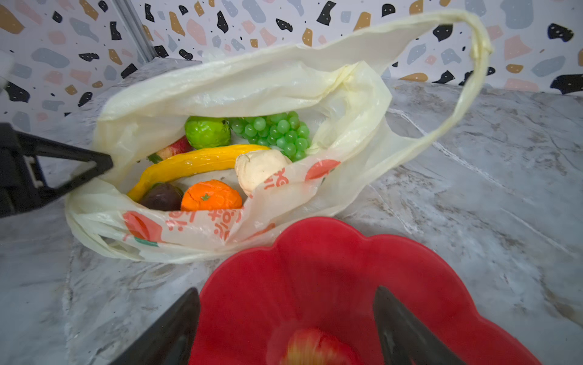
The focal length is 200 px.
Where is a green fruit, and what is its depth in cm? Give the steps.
Pixel: (207, 132)
Endpoints: (185, 132), (230, 132)
Apparent size = 230 - 185 = 45 px
Actual size: about 6.6 cm
Depth = focal length * actual size / apparent size = 200 * 6.6 / 45 = 29.3 cm
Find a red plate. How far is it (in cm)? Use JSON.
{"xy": [304, 283], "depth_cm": 20.1}
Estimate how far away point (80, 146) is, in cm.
38.8
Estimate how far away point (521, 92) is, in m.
0.374
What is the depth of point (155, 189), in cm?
24.3
